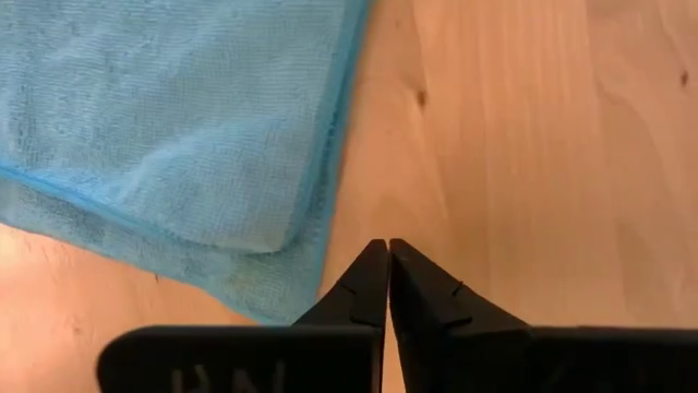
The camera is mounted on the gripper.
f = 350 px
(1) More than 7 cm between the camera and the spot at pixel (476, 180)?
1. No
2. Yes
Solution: 2. Yes
